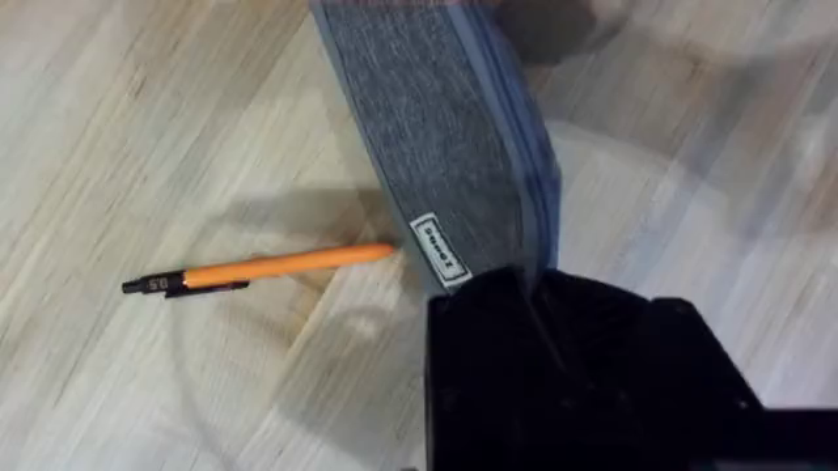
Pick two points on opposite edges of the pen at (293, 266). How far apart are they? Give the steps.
Actual span ≈ 14.6 cm
Edges: (124, 292), (392, 251)
Span in the image = √((392 − 124)² + (292 − 251)²) = 271 px
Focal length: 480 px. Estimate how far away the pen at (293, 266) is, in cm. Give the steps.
Depth = focal length × actual span ÷ span in the image = 480 × 14.6 ÷ 271 = 25.9 cm
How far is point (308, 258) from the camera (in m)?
0.26
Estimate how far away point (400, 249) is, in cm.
27.4
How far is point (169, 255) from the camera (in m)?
0.26
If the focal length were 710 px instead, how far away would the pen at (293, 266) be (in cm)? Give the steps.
Depth = focal length × actual span ÷ span in the image = 710 × 14.6 ÷ 271 = 38.3 cm
